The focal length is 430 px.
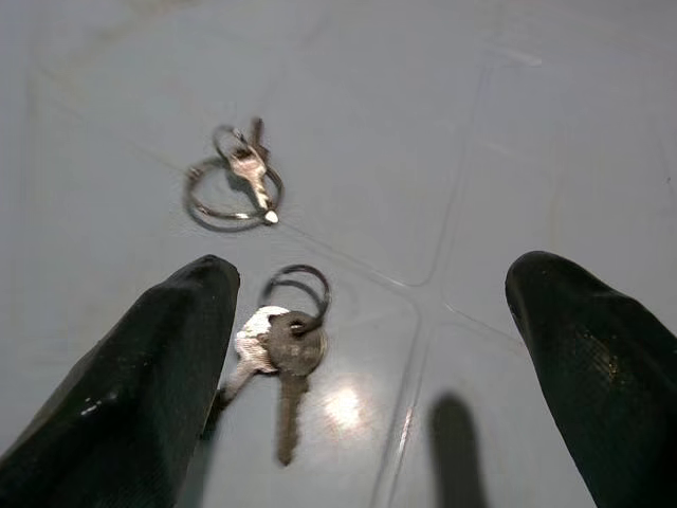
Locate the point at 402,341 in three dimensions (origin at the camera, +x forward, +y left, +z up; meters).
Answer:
(0.154, -0.024, -0.035)

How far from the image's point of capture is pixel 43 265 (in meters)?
0.154

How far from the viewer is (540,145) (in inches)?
9.32

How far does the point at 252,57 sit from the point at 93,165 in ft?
0.389

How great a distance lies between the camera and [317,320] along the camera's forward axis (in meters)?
0.153

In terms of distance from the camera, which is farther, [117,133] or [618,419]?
[117,133]

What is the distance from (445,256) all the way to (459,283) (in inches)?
0.54

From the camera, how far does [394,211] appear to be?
0.630 feet

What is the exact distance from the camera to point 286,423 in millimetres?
131

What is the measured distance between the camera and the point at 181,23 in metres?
0.268

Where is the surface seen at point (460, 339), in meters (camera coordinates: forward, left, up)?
(0.157, -0.047, -0.035)

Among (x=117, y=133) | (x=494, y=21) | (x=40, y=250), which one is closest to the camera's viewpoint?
(x=40, y=250)

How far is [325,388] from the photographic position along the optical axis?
139mm

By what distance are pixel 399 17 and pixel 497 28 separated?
0.258 ft

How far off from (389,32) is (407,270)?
0.663 ft

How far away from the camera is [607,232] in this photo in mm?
202

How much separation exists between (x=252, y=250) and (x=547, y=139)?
184 mm

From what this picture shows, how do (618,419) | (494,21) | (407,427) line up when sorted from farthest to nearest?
1. (494,21)
2. (407,427)
3. (618,419)

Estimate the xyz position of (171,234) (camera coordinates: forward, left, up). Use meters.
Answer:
(0.168, 0.066, 0.005)

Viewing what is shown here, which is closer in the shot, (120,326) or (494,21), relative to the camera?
(120,326)

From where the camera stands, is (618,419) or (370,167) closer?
(618,419)

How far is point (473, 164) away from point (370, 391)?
0.134m

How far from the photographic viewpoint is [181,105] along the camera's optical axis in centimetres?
21.7
